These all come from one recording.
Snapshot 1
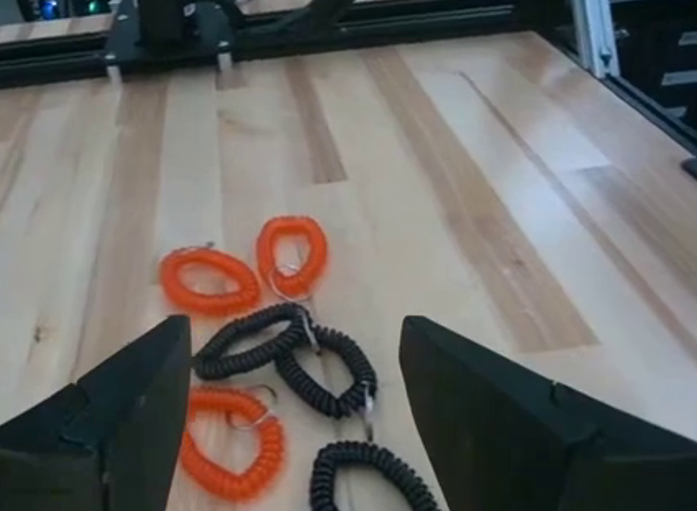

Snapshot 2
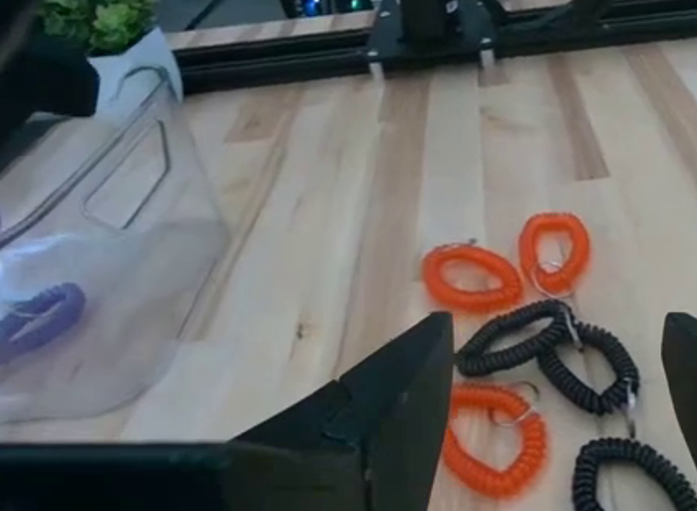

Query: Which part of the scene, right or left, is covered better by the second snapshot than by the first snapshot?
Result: left
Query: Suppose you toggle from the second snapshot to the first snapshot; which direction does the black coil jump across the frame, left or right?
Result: left
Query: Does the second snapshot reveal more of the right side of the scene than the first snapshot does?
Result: no
